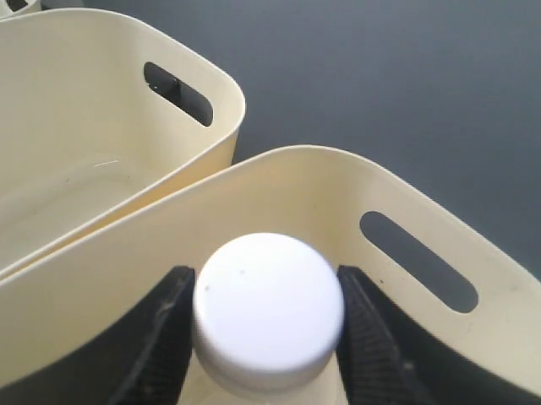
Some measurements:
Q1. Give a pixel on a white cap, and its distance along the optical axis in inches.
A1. <268, 305>, 4 inches

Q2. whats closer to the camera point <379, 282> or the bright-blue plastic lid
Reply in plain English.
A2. I can't find the bright-blue plastic lid in this picture.

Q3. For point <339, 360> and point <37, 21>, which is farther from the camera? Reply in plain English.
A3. That would be point <37, 21>.

